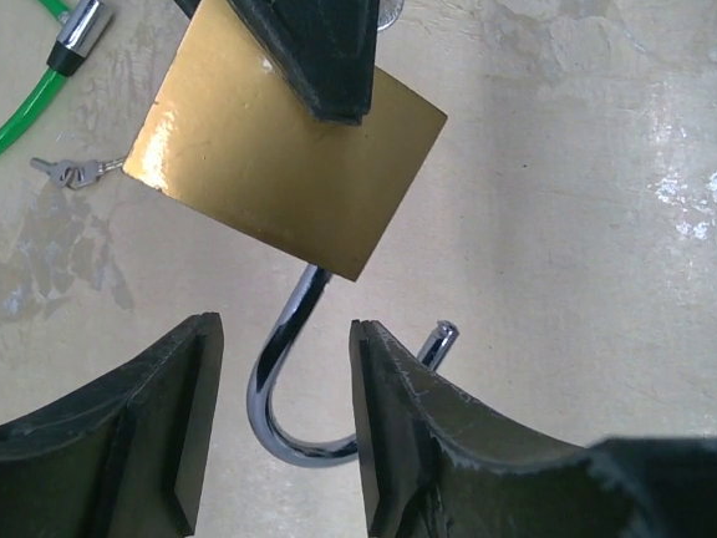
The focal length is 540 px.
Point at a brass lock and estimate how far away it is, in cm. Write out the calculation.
Pixel: (299, 179)
Edge pixels: (166, 79), (402, 197)
Apparent size = √((402 - 166)² + (197 - 79)²) = 264 px
True size ≈ 6.4 cm
Depth = focal length · true size / apparent size = 540 · 6.4 / 264 = 13.1 cm
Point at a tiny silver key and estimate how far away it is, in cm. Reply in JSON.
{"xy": [93, 169], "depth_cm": 36.9}
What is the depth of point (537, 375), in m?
0.279
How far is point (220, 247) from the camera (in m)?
0.338
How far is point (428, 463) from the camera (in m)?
0.067
